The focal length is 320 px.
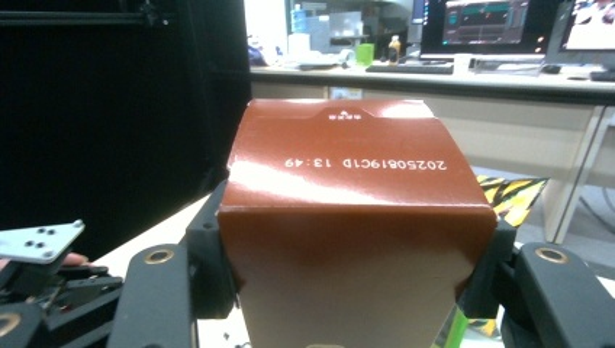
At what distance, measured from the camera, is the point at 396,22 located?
5301 millimetres

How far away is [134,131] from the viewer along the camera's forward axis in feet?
4.42

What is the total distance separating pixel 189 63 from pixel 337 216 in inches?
62.15

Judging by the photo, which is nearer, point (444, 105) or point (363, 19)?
point (444, 105)

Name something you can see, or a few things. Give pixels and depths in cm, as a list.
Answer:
- box (354, 232): 6.7 cm

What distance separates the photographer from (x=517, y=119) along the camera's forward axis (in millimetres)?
1377

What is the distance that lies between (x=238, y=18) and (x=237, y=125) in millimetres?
475

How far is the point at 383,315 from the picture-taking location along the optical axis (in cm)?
8.6

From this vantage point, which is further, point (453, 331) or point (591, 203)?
point (591, 203)

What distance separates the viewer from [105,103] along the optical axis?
1.24 meters

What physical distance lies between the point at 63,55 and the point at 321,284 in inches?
55.68

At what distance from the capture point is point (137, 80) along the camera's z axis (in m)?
1.32

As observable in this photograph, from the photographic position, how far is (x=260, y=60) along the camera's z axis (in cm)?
200.3

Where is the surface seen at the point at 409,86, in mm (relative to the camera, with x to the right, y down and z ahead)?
(349, -301, 1072)

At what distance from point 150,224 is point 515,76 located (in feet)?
5.73

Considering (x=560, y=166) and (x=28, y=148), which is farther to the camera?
(x=560, y=166)

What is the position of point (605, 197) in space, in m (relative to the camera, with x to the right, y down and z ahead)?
(1.635, 0.128, 1.719)

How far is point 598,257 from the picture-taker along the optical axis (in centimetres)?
139.7
